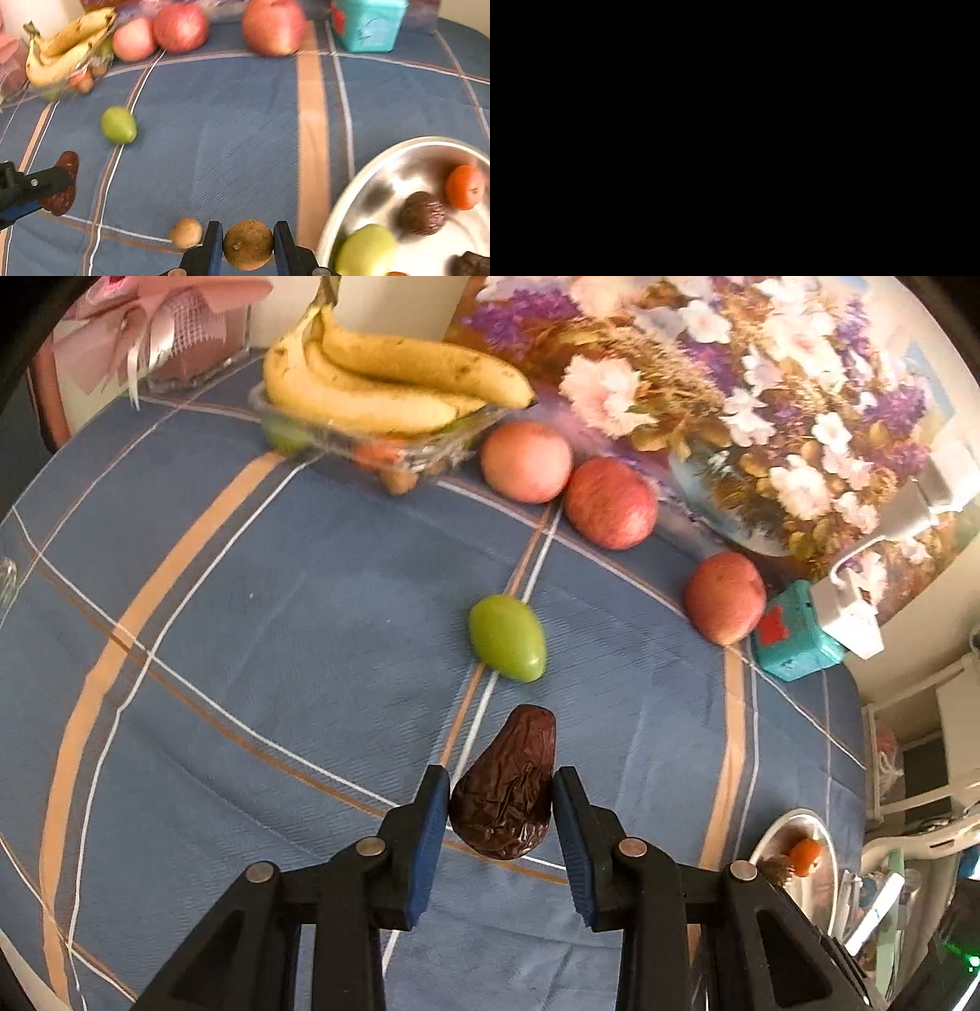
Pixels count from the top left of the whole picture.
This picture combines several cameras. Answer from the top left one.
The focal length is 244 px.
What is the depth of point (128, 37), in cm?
28.4
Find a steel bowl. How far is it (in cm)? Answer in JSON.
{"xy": [365, 171], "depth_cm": 16.4}
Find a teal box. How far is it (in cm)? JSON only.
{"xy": [365, 15], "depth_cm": 20.8}
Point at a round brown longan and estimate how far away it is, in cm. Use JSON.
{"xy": [247, 244], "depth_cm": 11.2}
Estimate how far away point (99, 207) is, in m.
0.224
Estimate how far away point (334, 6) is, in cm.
24.4
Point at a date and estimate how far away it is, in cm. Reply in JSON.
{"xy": [63, 202], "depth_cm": 14.4}
